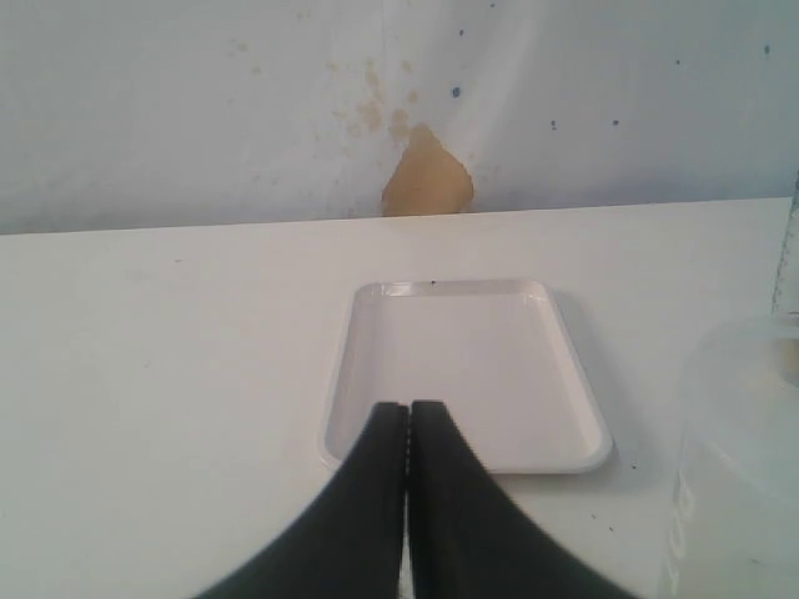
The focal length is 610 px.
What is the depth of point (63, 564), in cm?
32.6
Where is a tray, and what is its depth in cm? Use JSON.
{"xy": [478, 346], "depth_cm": 47.9}
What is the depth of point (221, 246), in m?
0.668
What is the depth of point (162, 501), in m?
0.360
